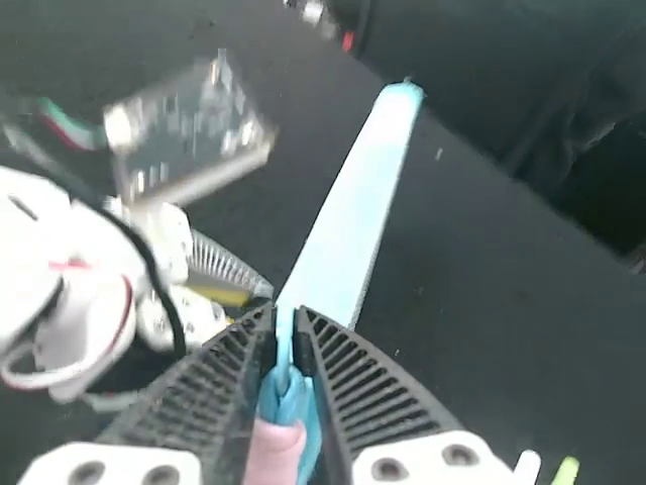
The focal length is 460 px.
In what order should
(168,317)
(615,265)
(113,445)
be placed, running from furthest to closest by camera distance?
(615,265), (168,317), (113,445)

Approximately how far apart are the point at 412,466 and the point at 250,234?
0.867 feet

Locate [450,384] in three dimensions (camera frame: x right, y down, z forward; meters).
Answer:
(0.086, 0.094, 0.295)

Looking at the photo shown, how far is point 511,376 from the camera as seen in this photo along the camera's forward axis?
12.21 inches

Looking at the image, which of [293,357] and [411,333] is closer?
[293,357]

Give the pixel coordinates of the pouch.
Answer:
[354, 223]

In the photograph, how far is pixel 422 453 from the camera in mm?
71

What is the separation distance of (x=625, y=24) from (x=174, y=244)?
623 millimetres

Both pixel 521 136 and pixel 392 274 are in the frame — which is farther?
pixel 521 136

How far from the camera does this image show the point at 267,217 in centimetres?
33.8

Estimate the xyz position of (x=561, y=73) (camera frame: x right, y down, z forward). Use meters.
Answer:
(0.334, -0.224, 0.627)

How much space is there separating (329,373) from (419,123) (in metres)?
0.406

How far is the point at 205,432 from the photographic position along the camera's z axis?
0.259 ft

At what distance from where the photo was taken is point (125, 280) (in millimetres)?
154

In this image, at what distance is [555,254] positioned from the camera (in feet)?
1.298

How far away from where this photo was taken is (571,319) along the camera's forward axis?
354mm

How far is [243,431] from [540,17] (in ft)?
2.189

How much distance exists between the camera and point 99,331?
0.470 ft
